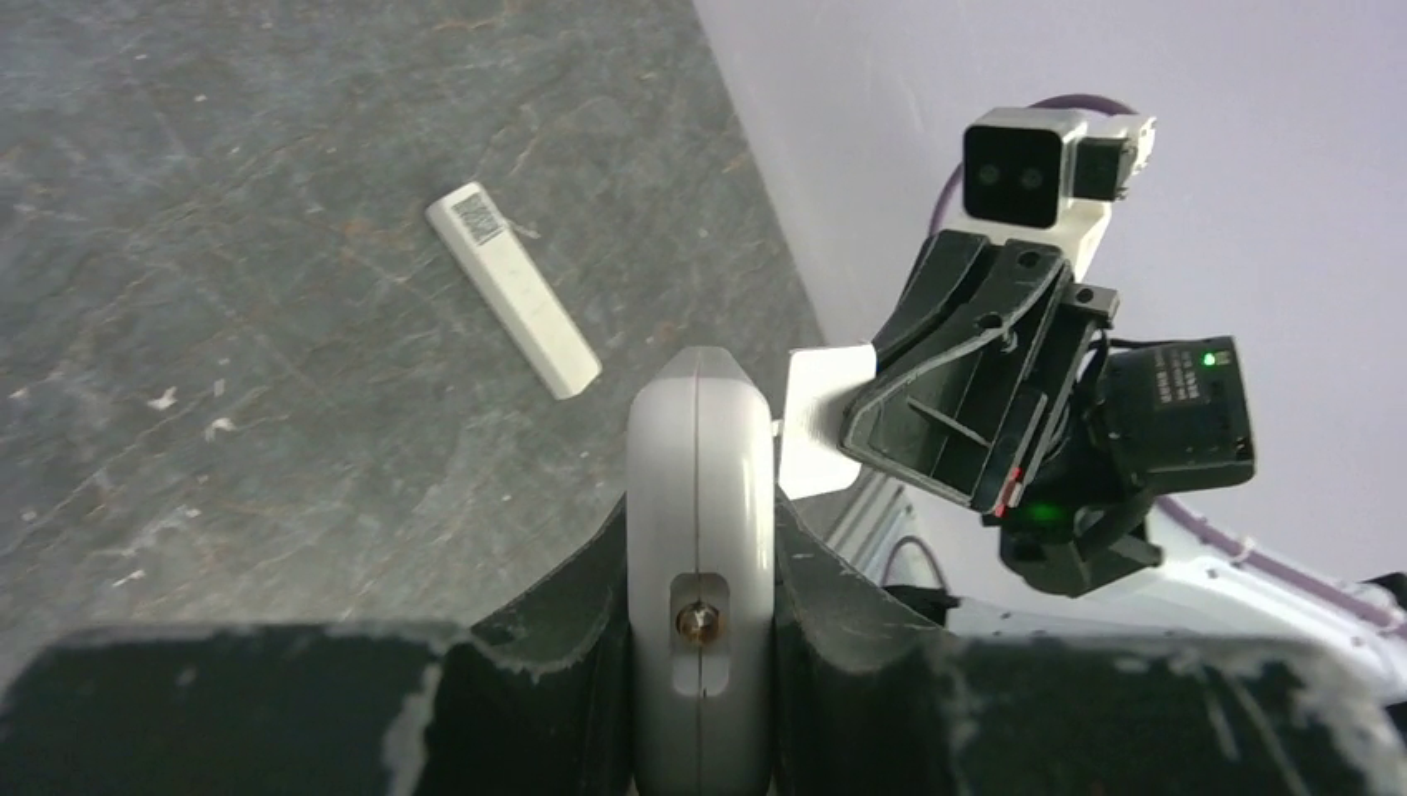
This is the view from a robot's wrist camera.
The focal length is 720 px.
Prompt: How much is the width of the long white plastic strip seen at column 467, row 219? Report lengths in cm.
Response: 3.8 centimetres.

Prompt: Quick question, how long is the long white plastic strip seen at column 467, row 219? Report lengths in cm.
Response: 14.8 centimetres.

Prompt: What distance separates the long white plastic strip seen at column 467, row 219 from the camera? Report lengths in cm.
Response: 44.0 centimetres.

